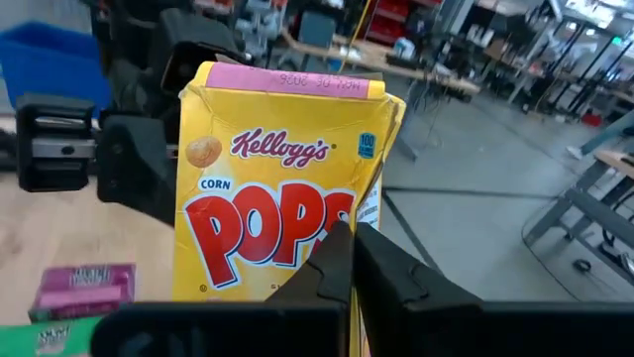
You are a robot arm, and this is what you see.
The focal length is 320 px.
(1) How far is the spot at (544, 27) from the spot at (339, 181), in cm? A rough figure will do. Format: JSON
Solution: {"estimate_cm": 622}
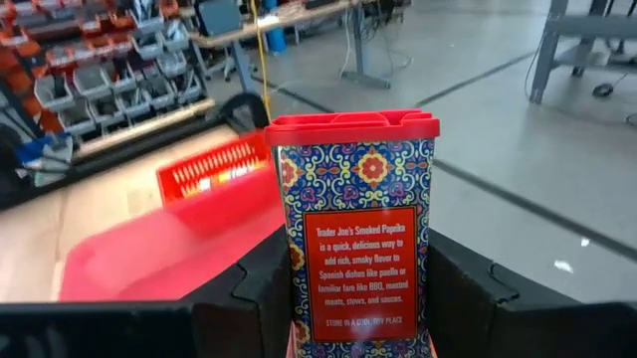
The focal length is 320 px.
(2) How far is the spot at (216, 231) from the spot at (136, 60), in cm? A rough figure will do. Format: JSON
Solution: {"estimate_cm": 191}
